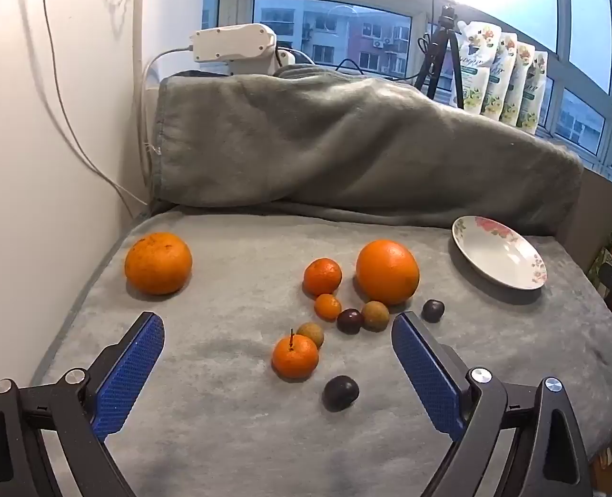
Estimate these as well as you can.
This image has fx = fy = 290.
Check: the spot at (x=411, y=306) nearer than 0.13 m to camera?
no

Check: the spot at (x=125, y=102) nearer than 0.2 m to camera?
no

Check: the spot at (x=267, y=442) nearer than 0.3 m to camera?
yes

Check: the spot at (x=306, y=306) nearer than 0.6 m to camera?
yes

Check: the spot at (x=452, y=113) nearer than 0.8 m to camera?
yes

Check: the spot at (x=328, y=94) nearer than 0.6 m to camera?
yes

